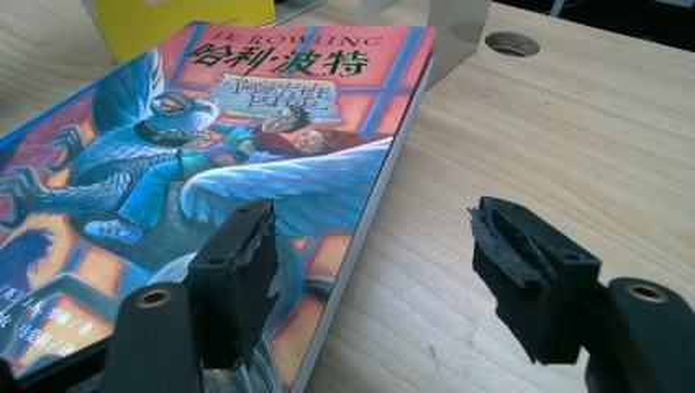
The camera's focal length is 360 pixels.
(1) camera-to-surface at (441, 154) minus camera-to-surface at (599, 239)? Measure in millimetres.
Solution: 42 millimeters
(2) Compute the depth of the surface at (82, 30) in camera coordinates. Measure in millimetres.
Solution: 336 millimeters
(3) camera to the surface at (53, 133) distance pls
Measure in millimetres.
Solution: 165 millimeters
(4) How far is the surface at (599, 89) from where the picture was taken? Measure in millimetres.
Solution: 284 millimeters
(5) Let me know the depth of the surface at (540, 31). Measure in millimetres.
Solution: 350 millimeters
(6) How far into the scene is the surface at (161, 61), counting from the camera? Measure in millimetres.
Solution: 210 millimeters
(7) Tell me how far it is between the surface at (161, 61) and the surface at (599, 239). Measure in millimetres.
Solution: 267 millimeters
